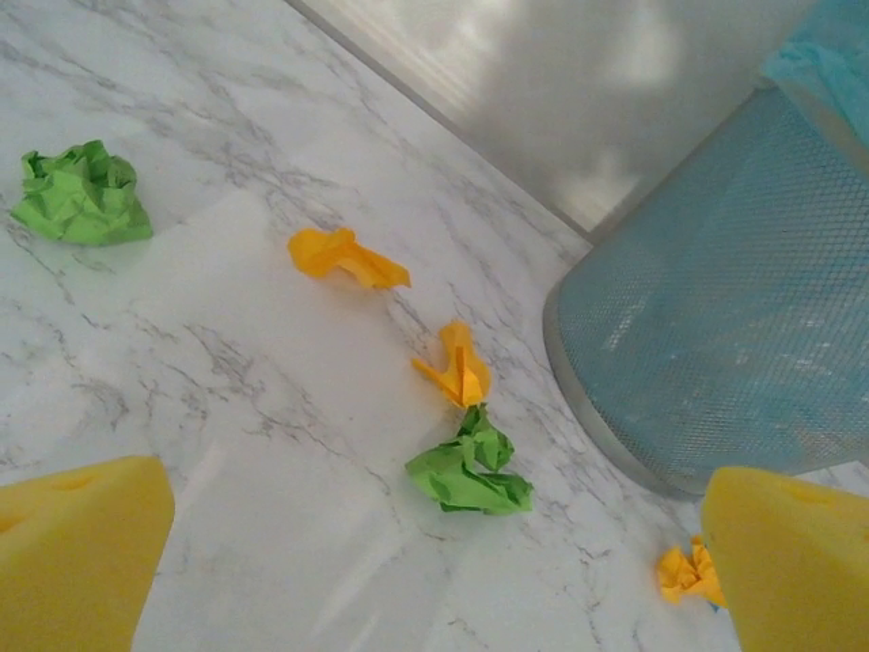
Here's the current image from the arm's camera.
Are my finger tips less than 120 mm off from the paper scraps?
no
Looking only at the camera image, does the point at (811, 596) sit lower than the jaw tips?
yes
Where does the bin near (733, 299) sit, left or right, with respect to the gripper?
right
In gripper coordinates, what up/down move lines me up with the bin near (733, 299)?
down: 58 mm
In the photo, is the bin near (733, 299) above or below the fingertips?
above
